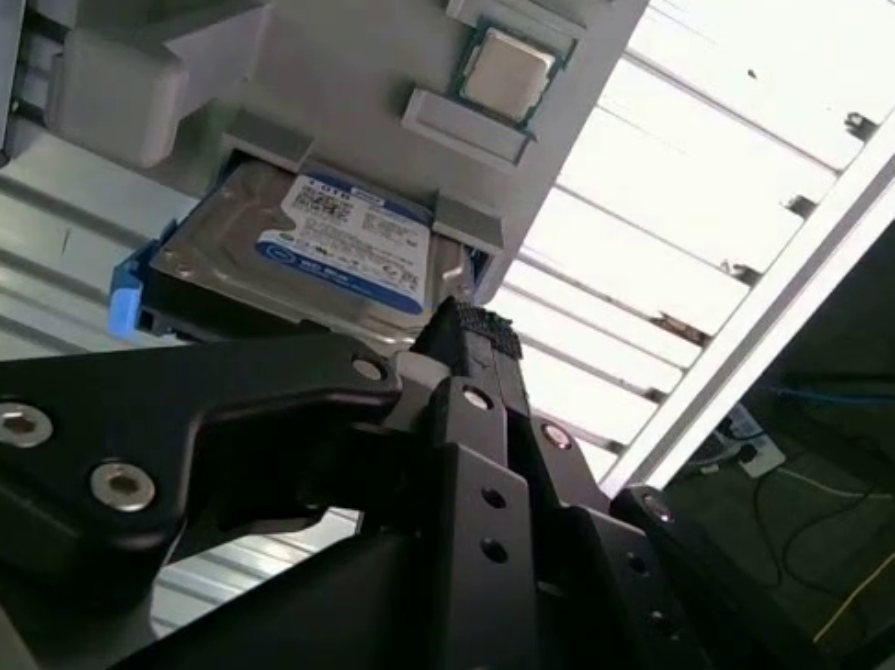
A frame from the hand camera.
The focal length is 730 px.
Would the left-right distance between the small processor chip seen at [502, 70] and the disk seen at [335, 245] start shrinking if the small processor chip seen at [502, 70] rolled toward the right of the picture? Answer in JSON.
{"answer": "no"}
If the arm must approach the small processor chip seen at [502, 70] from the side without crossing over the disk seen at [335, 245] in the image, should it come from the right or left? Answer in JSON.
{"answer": "right"}
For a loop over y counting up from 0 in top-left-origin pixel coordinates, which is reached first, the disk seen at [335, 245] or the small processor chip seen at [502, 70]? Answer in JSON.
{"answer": "the small processor chip"}
